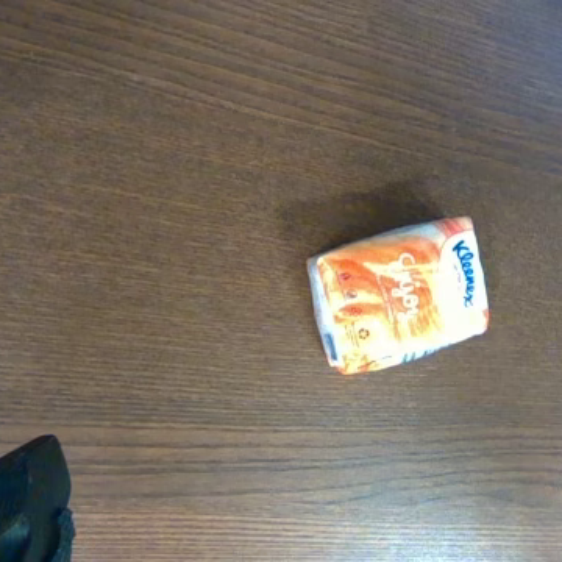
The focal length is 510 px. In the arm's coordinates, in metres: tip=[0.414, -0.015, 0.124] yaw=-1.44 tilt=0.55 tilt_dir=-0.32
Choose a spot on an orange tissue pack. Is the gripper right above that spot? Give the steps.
Orange tissue pack: pixel (398, 286)
Spot straight below the gripper: (240, 367)
Gap right in the image ≈ 0.062 m
Gap up in the image ≈ 0.037 m
Image right, in the arm's axes = (cos(yaw), sin(yaw)) = (cos(-1.44), sin(-1.44)) = (0.130, -0.991)
Image up, in the arm's axes = (-sin(yaw), cos(yaw)) = (0.991, 0.130)
Move = gap right × image right + gap up × image up = 0.062 × (0.130, -0.991) + 0.037 × (0.991, 0.130) = (0.045, -0.057) m
New position = tip + move = (0.414, -0.015) + (0.045, -0.057) = (0.459, -0.072) m
Length of the move = √(0.045² + (-0.057)²) = 0.073 m
Lined up (within 0.02 m)? 0.073 ≥ 0.02, so no
